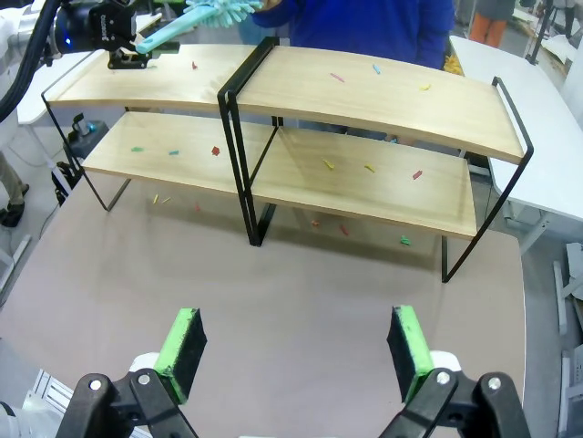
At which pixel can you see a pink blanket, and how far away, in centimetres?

I'd need a view that shows the pink blanket, and this one doesn't.

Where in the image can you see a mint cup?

I can't answer that: there isn't a mint cup in the photo.

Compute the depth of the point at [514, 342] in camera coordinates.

That's 52.9 cm.

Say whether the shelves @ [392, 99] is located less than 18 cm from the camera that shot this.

no

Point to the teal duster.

[196, 19]

